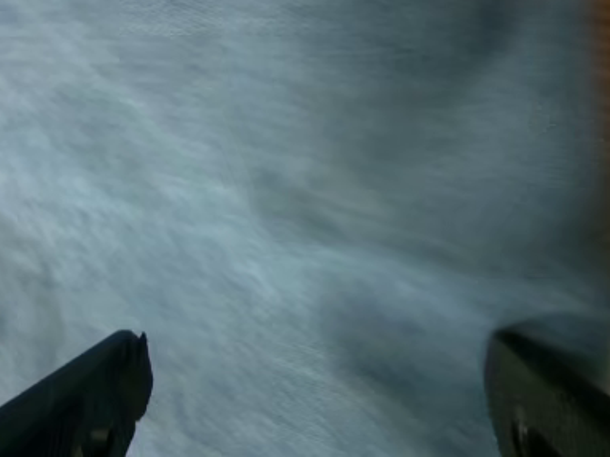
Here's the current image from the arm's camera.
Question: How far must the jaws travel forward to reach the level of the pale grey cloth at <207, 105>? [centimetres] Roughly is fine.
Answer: 4 cm

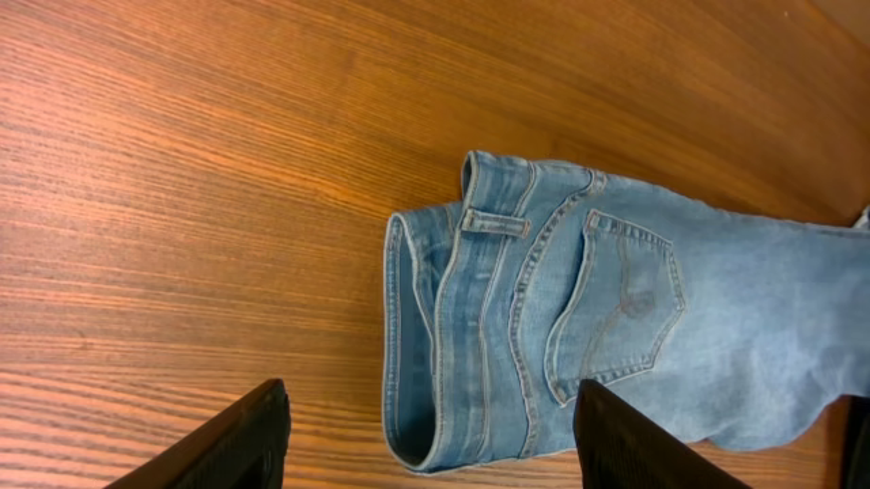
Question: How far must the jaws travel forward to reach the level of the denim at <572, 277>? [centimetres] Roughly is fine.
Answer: 21 cm

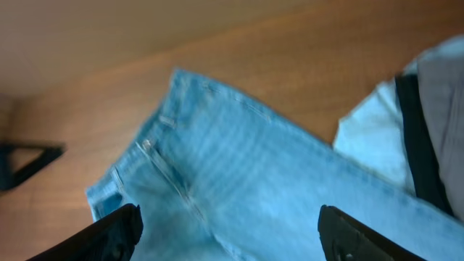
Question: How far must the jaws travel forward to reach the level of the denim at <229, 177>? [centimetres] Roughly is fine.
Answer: 27 cm

